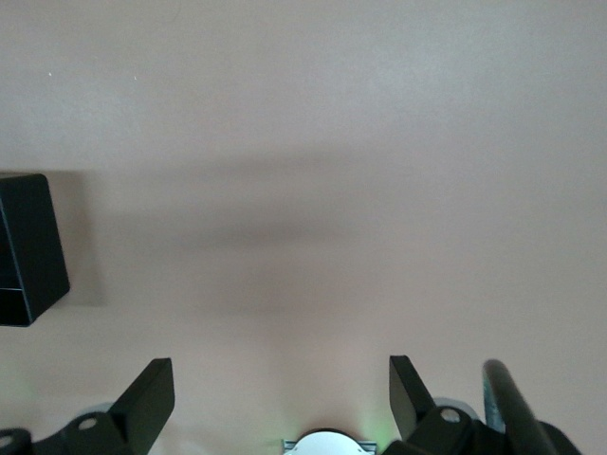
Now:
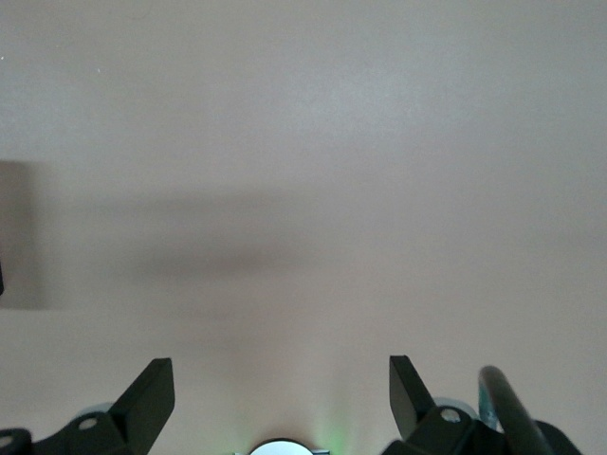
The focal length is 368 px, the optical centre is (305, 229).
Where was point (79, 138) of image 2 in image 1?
[122, 146]
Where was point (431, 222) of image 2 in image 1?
[480, 214]
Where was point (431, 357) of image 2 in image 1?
[481, 354]
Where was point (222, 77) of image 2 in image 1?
[253, 74]
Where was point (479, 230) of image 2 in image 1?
[536, 222]
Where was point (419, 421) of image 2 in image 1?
on the gripper
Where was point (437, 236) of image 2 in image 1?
[488, 229]
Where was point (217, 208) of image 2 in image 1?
[256, 207]
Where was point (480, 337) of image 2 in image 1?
[537, 335]
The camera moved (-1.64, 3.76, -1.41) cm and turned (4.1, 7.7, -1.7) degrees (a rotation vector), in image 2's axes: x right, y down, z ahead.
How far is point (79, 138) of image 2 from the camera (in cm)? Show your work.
In image 1: (122, 146)
Lens distortion: small
With the camera's turn undone = (122, 146) rotated by (-4.1, -7.7, 1.7) degrees = (61, 161)
Shift in y = 161 − 138 = 23 px
Pixels from centre = 161 − 229 = -68 px
Depth = (focal length × move down − pixels from centre × move ahead) ÷ shift = (368 × 3.76 − (-68) × (-1.41)) ÷ 23 = (1383.68 − 95.88) ÷ 23 = 1287.8 ÷ 23 = 56.0 cm
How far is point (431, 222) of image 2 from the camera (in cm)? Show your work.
In image 1: (480, 214)
Lens distortion: small
With the camera's turn undone = (480, 214) rotated by (-4.1, -7.7, 1.7) degrees = (423, 245)
Shift in y = 245 − 222 = 23 px
Pixels from centre = 245 − 229 = 16 px
Depth = (focal length × move down − pixels from centre × move ahead) ÷ shift = (368 × 3.76 − 16 × (-1.41)) ÷ 23 = (1383.68 − (-22.56)) ÷ 23 = 1406.24 ÷ 23 = 61.1 cm
